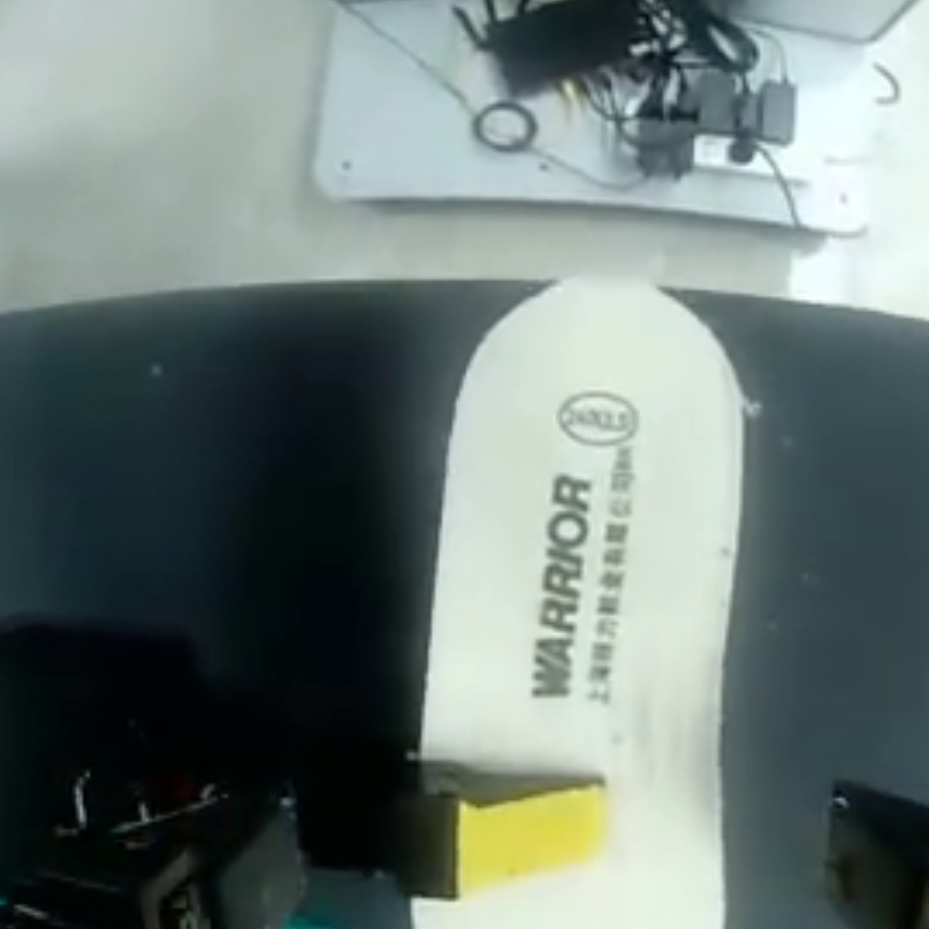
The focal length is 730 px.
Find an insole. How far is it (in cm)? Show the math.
Pixel: (595, 447)
Edges: (427, 695), (720, 711)
Apparent size = sqrt((720 - 427)**2 + (711 - 695)**2) = 293 px
Physical size ~ 6.8 cm
Depth = focal length * physical size / apparent size = 730 * 6.8 / 293 = 16.9 cm
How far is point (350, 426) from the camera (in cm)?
32.6
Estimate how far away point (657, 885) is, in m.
0.169
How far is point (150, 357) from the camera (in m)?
0.321
